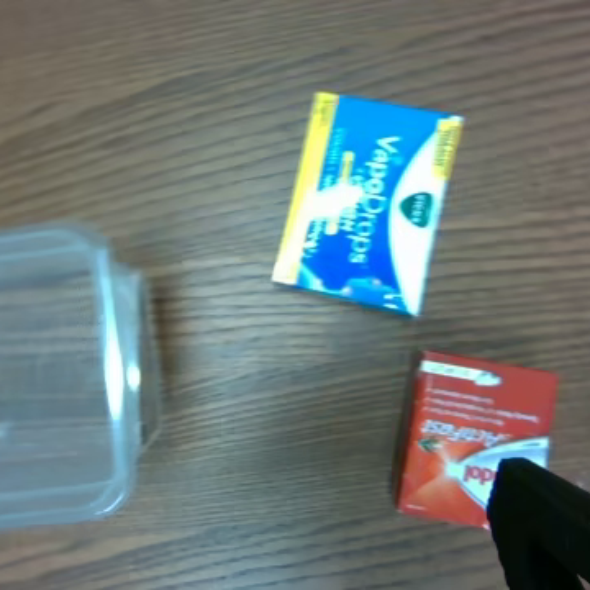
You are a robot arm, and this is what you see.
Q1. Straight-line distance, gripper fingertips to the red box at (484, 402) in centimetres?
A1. ~22.7 cm.

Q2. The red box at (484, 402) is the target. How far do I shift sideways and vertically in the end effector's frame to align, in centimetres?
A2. Right by 13.2 cm, down by 9.6 cm.

